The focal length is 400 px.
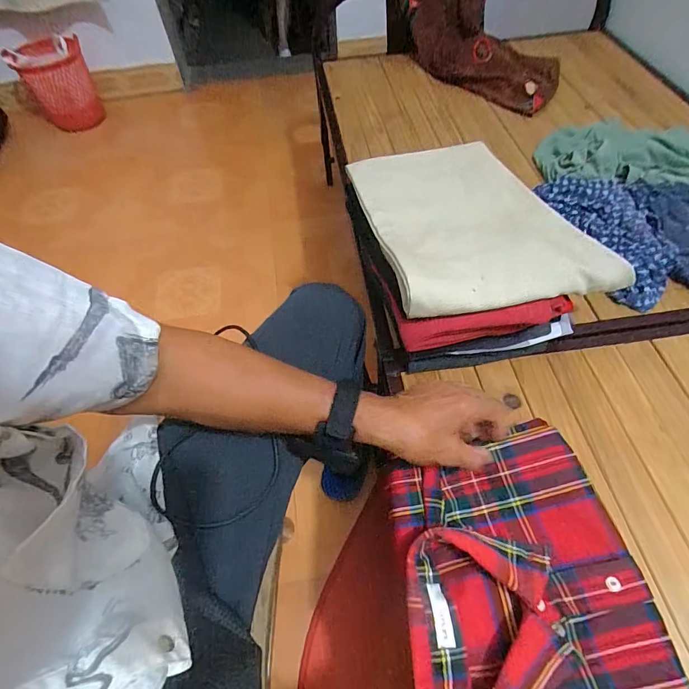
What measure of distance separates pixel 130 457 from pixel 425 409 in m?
0.301

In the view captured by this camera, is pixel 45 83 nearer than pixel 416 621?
No

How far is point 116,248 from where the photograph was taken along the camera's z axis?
1.488m

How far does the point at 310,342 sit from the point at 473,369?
0.222m

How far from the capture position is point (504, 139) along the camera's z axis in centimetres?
96.2

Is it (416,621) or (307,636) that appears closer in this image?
(416,621)

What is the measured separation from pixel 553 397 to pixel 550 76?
2.724 ft

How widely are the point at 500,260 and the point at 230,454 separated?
383 millimetres

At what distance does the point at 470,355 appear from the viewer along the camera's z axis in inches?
20.58

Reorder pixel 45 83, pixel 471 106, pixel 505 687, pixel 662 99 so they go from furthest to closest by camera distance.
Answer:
1. pixel 45 83
2. pixel 662 99
3. pixel 471 106
4. pixel 505 687

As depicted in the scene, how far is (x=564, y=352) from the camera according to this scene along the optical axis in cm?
53.8

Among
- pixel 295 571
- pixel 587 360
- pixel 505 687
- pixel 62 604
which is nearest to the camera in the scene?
pixel 62 604

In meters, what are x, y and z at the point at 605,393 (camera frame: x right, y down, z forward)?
(0.332, 0.062, 0.507)

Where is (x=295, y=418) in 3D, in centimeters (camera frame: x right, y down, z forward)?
(-4.4, 6.7, 36.1)

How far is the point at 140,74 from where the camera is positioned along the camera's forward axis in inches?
65.68

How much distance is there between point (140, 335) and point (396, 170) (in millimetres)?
460

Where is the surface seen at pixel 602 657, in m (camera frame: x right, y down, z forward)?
(0.220, 0.267, 0.340)

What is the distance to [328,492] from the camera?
81.8 centimetres

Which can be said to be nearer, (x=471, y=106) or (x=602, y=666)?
(x=602, y=666)

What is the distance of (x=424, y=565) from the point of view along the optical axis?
0.379 m

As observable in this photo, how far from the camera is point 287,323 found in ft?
1.685

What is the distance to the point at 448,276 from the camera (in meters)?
0.462

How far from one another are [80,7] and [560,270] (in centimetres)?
167.8
